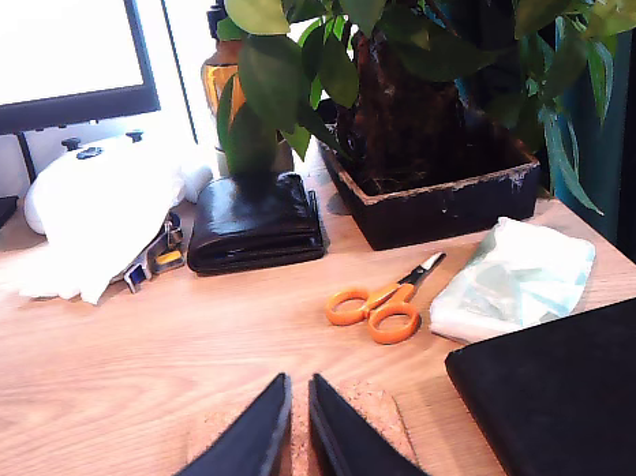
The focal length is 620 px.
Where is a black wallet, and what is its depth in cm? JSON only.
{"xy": [257, 221], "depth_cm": 43.0}
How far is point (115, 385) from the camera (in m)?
0.345
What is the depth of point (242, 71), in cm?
39.7
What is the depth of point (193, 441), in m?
0.299
